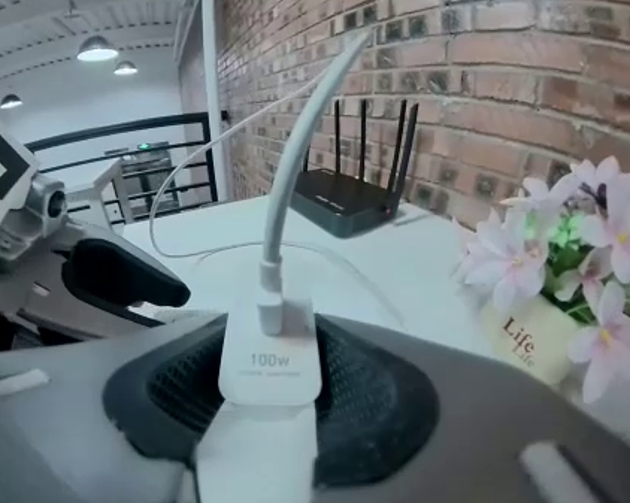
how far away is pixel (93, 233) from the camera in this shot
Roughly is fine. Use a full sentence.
Pixel (93, 233) sits 12 centimeters from the camera.
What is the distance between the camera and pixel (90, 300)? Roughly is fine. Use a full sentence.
Measured from the camera, pixel (90, 300) is 9 centimeters away.
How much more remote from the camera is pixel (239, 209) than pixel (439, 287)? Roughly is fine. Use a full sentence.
The depth of pixel (239, 209) exceeds that of pixel (439, 287) by 17 centimeters.
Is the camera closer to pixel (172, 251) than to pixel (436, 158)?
Yes
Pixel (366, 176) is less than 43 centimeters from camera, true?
No
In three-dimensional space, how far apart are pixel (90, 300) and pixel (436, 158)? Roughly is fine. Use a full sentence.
The estimated distance from pixel (436, 158) to pixel (90, 300) is 54 centimeters.
